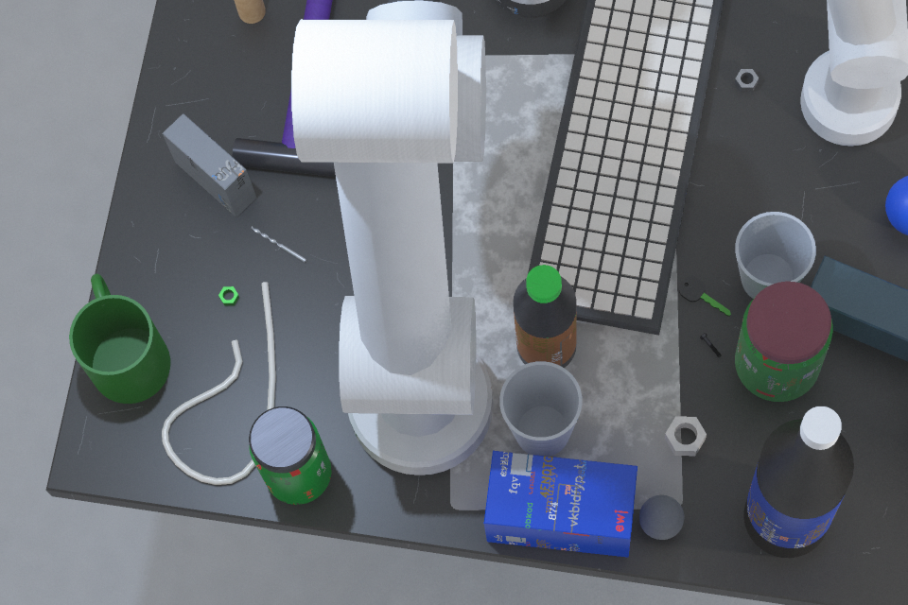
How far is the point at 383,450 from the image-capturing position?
6.447 feet

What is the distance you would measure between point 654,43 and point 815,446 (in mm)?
556

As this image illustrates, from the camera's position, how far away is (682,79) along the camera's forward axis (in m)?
2.087

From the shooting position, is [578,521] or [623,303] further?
[623,303]

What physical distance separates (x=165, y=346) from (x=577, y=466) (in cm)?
40.3

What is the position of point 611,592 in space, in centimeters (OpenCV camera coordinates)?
(20.8, 38.3, 290.1)

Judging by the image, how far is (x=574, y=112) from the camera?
2.084 metres

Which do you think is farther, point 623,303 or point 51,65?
point 51,65

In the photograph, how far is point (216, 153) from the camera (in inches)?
79.90

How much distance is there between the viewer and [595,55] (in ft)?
6.889

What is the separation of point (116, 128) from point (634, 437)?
1.385 m

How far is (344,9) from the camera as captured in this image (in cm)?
215.1

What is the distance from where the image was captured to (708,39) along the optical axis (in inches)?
82.76

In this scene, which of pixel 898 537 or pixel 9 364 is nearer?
pixel 898 537

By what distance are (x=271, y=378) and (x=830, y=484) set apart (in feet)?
1.790

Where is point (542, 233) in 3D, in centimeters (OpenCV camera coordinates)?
(8.3, -6.5, 204.7)

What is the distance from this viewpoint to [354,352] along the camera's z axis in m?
1.819
